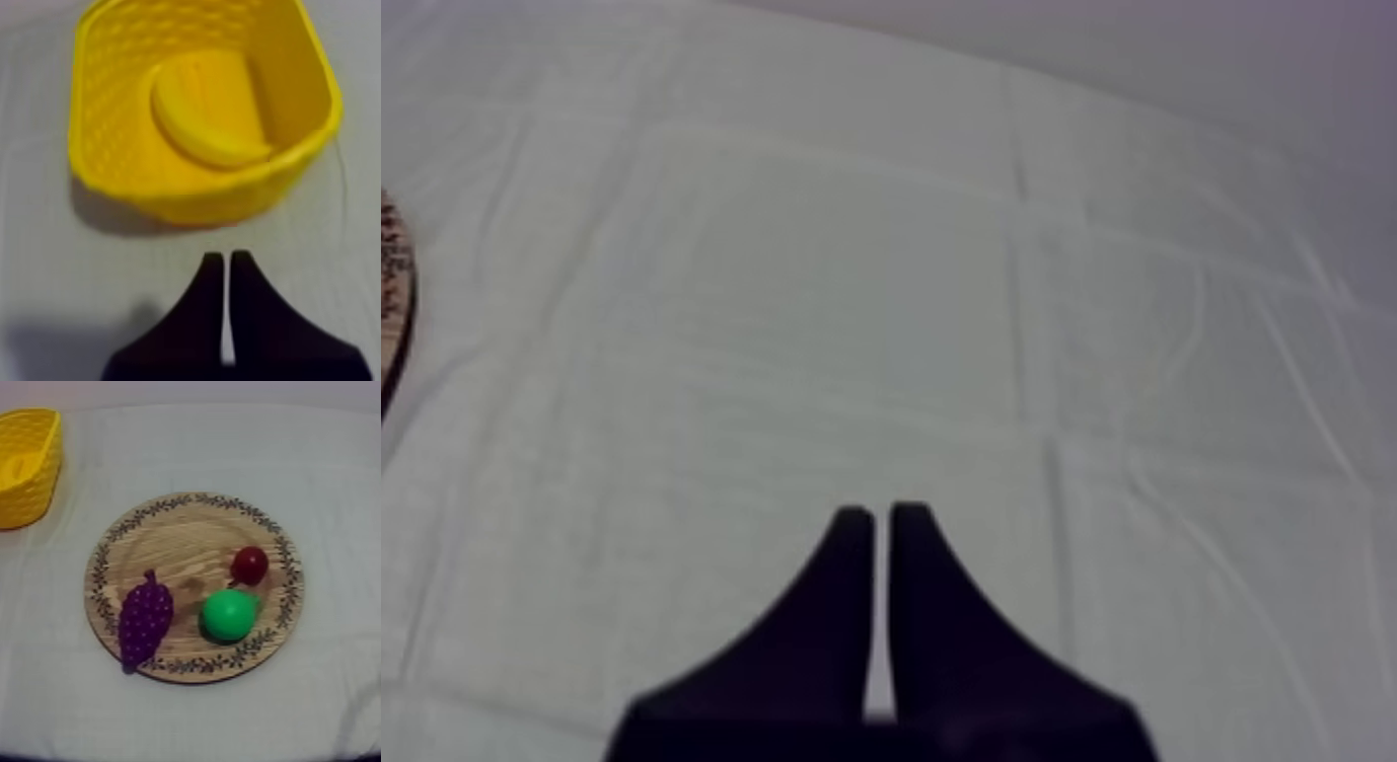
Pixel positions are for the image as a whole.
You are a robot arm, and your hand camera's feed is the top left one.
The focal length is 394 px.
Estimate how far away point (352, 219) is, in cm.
34.1
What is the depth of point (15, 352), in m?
0.312
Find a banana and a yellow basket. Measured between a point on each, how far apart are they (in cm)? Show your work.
Banana: at (203, 122), depth ≈ 38.4 cm
Yellow basket: at (108, 142), depth ≈ 32.8 cm
Difference in the image plane ≈ 8.3 cm
Depth difference = 38.4 - 32.8 = 5.6 cm
Total distance = √(difference in the image plane² + depth difference²) = √(8.3² + 5.6²) = 10.0 cm
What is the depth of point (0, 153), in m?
0.414
